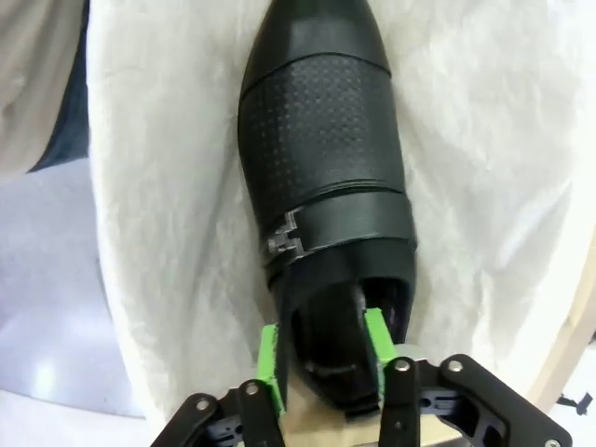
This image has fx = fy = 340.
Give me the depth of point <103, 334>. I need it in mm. It's 1328 millimetres away.
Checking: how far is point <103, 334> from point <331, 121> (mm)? Looks like 1587 millimetres.
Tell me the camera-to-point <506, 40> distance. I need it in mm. Roughly 140 millimetres from the viewpoint.
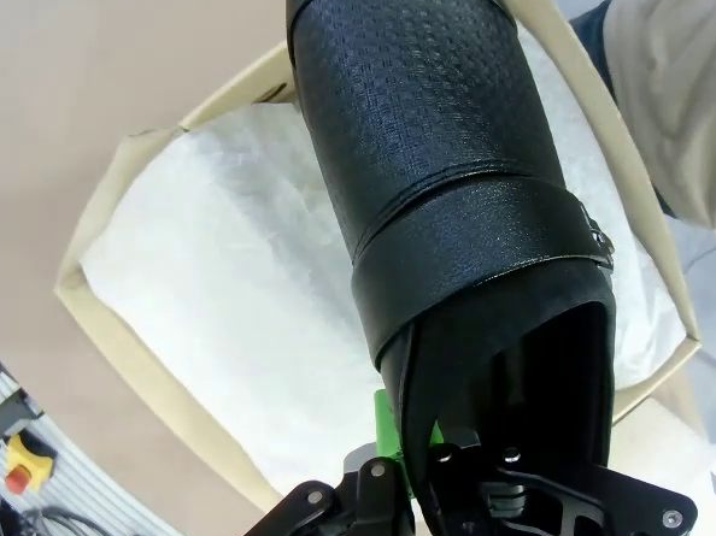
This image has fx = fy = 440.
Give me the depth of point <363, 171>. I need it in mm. It's 106 millimetres away.
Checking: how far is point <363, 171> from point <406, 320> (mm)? Looks like 38 millimetres.
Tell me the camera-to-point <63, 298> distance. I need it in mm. Roughly 326 millimetres from the viewpoint.
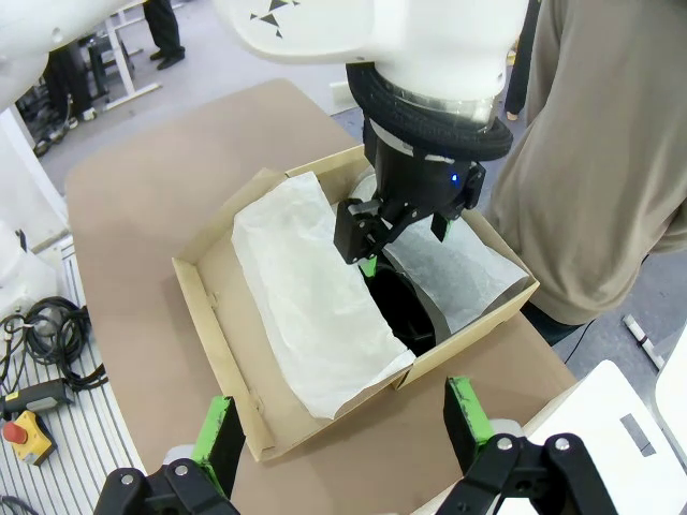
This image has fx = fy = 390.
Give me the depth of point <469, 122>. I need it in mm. It's 215 millimetres away.
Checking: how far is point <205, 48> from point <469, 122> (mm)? Looks like 3444 millimetres.
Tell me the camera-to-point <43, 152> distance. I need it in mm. Roughly 2126 millimetres from the viewpoint.
